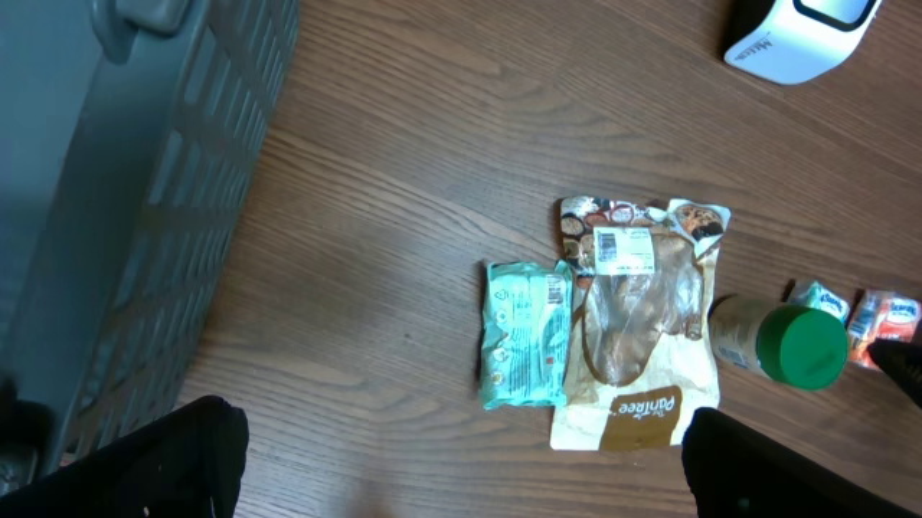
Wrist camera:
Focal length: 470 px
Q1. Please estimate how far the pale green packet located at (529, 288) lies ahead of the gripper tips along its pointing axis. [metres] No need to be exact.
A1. 0.26

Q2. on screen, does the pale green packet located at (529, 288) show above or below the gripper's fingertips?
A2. Above.

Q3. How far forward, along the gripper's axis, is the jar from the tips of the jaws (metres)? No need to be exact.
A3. 0.23

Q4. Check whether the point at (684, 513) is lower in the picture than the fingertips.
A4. Yes.

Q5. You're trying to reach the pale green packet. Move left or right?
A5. right

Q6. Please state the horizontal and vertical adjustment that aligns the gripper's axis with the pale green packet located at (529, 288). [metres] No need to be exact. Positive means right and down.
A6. 0.05, 0.12

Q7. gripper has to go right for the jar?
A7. Yes.

